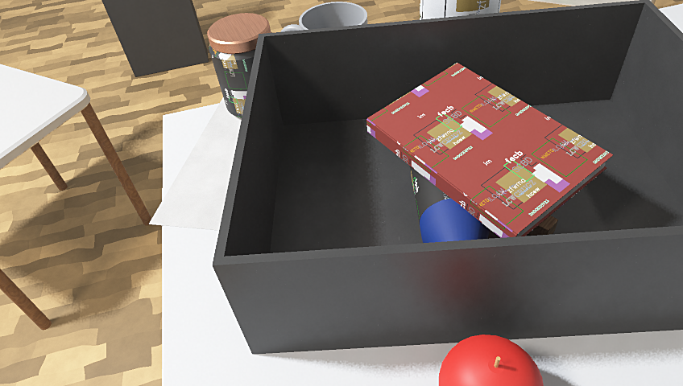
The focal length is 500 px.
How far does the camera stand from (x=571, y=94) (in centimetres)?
58.2

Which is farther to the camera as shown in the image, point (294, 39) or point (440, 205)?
point (294, 39)

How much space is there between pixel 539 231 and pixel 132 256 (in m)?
1.250

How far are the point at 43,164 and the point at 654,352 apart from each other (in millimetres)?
1675

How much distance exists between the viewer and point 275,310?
0.357m

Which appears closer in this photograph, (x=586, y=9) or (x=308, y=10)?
(x=586, y=9)

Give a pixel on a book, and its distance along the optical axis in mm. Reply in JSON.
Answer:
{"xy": [488, 149], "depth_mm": 429}

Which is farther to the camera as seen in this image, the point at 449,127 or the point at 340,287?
the point at 449,127

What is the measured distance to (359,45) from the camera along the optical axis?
20.97 inches

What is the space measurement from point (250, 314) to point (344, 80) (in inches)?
11.91

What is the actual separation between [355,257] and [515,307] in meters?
0.131

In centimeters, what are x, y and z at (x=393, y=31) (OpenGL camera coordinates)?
(5.4, 16.8, -52.2)

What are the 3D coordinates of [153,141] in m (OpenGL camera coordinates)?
(-0.669, 0.182, -1.787)

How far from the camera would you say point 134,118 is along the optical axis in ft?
6.230

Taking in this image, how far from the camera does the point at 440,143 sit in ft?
1.439

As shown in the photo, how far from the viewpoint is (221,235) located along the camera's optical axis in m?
0.335

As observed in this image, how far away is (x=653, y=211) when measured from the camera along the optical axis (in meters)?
0.466

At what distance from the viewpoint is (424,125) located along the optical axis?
45.4cm
